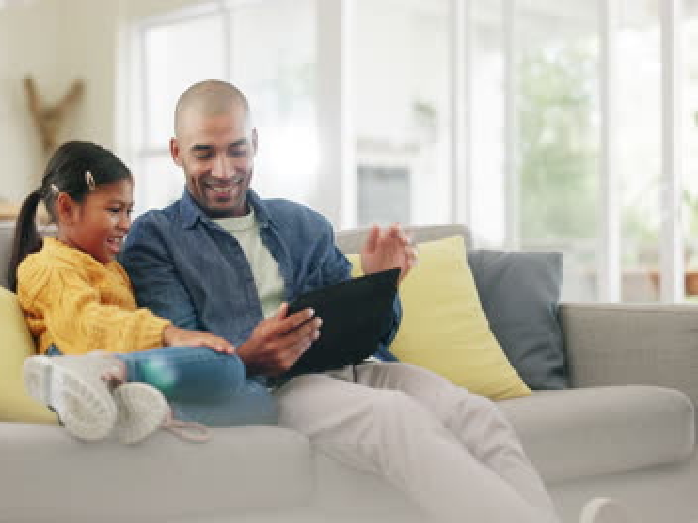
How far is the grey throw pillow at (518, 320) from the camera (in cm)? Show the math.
Opposite edges: (525, 251), (533, 390)
Physical size ≈ 33.9 cm
Size in pixels = sqrt((533 - 525)^2 + (390 - 251)^2) = 139 px
Focal length ≈ 1010 px
Distance from the camera = focal length * physical size / size in pixels = 1010 * 33.9 / 139 = 246.3 cm
